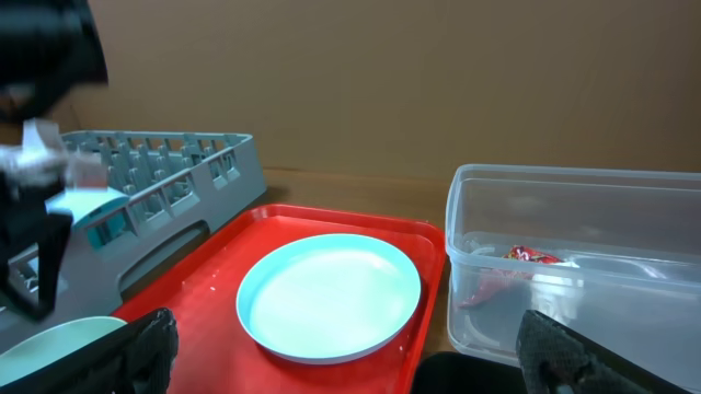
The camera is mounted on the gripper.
What forward distance along the tool axis separates the fingertips from the plate near x=330, y=291? Something like 229 millimetres.
Is the plate near x=330, y=291 sitting left or right of the fingertips? Left, I think.
